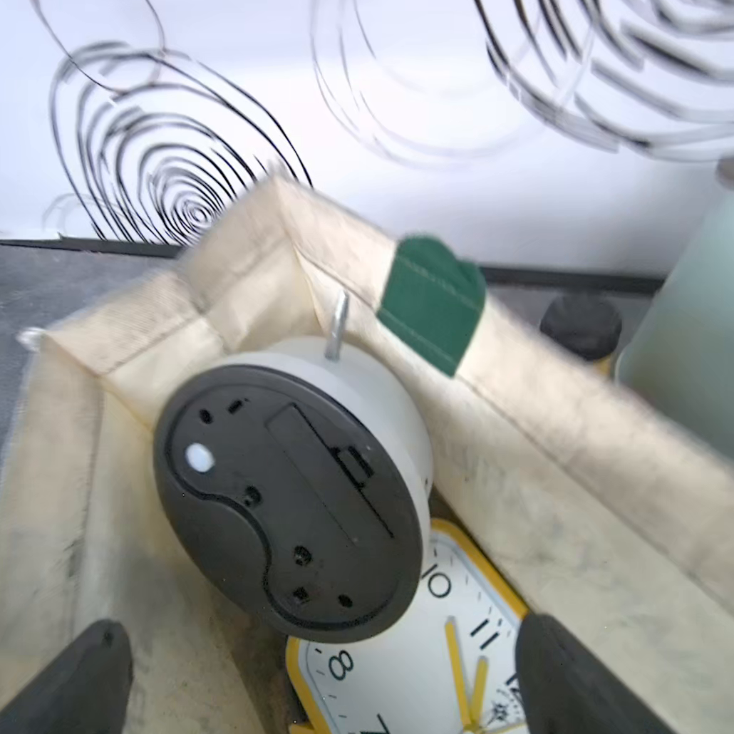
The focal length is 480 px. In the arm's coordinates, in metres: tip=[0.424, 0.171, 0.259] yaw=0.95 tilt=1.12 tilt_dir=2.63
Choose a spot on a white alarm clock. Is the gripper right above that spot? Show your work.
White alarm clock: at (289, 489)
Spot straight below the gripper: (391, 699)
Offset right in the image: about -0.026 m
Offset up in the image: about 0.057 m
Image right, in the arm's axes = (cos(yaw), sin(yaw)) = (cos(0.95), sin(0.95)) = (0.582, 0.813)
Image up, in the arm's axes = (-sin(yaw), cos(yaw)) = (-0.813, 0.582)
Move = offset right * image right + offset up * image up = -0.026 * (0.582, 0.813) + 0.057 * (-0.813, 0.582) = (-0.061, 0.012) m
New position = tip + move = (0.424, 0.171) + (-0.061, 0.012) = (0.363, 0.183) m
Length of the move = sqrt((-0.061)^2 + 0.012^2) = 0.062 m
Lined up (within 0.02 m)? 0.062 >= 0.02, so no
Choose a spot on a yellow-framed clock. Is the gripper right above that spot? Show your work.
Yellow-framed clock: at (428, 691)
Spot straight below the gripper: (391, 699)
Offset right in the image: about 0.016 m
Offset up in the image: about 0.003 m
Image right, in the arm's axes = (cos(yaw), sin(yaw)) = (cos(0.95), sin(0.95)) = (0.582, 0.813)
Image up, in the arm's axes = (-sin(yaw), cos(yaw)) = (-0.813, 0.582)
Move = offset right * image right + offset up * image up = 0.016 * (0.582, 0.813) + 0.003 * (-0.813, 0.582) = (0.007, 0.015) m
New position = tip + move = (0.424, 0.171) + (0.007, 0.015) = (0.431, 0.186) m
Length of the move = sqrt(0.007^2 + 0.015^2) = 0.017 m
Lined up (within 0.02 m)? 0.017 < 0.02, so yes
